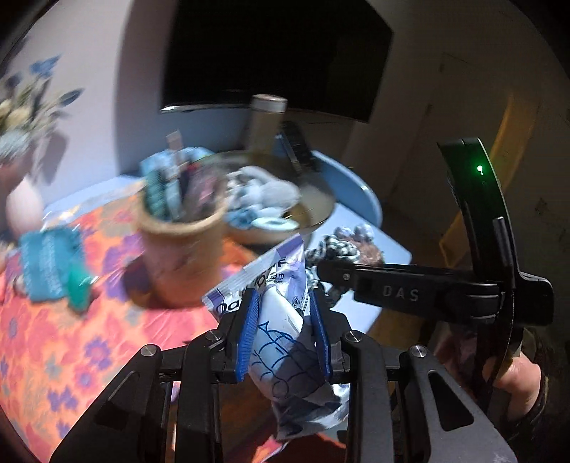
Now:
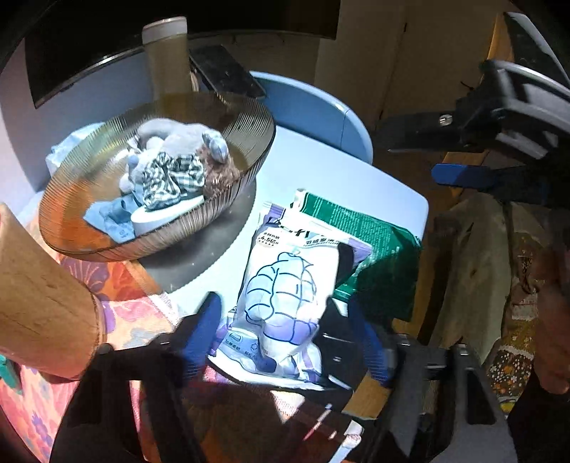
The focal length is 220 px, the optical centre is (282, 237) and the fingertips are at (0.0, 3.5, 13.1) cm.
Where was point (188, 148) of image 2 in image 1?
[283, 198]
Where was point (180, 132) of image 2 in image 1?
[275, 184]
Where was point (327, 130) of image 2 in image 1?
[355, 203]
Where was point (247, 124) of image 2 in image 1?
[311, 191]
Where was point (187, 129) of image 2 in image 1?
[279, 183]
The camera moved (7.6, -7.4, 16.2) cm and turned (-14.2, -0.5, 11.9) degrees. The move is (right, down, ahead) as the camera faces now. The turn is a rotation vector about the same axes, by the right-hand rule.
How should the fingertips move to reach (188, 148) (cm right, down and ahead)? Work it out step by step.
Match in image 1: (283, 198)
Lens distortion: too large to triangulate
Depth by eye ≈ 19.3 cm
Right of the camera ≈ -9.5 cm
Down from the camera ≈ -9.0 cm
From the fingertips = (right, down, depth) - fingertips = (-9.5, -9.0, 19.3) - (0.0, 3.5, 13.1) = (-9.5, -12.5, 6.2) cm
Is that point where the fingertips would close? no
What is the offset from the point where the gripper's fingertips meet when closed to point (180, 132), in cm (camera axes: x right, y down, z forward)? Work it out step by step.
Match in image 1: (275, 184)
Lens distortion: too large to triangulate
Depth by eye ≈ 20.6 cm
Right of the camera ≈ -11.5 cm
Down from the camera ≈ -11.8 cm
From the fingertips = (right, down, depth) - fingertips = (-11.5, -11.8, 20.6) - (0.0, 3.5, 13.1) = (-11.5, -15.3, 7.5) cm
Is that point where the fingertips would close? no
